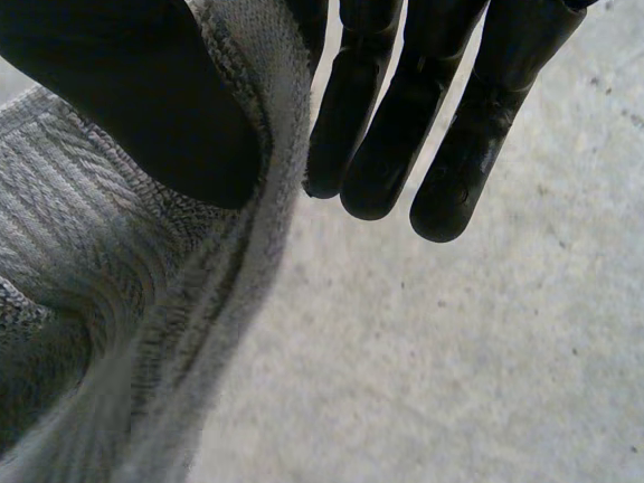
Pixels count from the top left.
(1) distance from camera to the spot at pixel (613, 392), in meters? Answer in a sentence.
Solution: The distance from the camera to the spot at pixel (613, 392) is 0.582 m.
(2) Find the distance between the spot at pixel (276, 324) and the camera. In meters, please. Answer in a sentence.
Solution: The range from the camera to the spot at pixel (276, 324) is 0.607 m.
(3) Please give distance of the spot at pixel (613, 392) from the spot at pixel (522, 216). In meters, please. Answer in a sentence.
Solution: Taking depth into account, the spot at pixel (613, 392) and the spot at pixel (522, 216) are 0.253 m apart.
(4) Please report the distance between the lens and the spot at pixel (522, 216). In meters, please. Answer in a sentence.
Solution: The distance from the camera to the spot at pixel (522, 216) is 0.620 m.
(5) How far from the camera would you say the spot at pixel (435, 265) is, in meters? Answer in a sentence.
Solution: The spot at pixel (435, 265) has a depth from the camera of 0.613 m.
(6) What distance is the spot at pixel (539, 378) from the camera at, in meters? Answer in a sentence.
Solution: The scene depth at the spot at pixel (539, 378) is 0.587 m.
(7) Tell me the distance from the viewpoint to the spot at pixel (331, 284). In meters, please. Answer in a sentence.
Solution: The camera is separated from the spot at pixel (331, 284) by 0.613 m.
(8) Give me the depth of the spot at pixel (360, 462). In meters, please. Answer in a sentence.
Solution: The distance between the lens and the spot at pixel (360, 462) is 0.576 m.
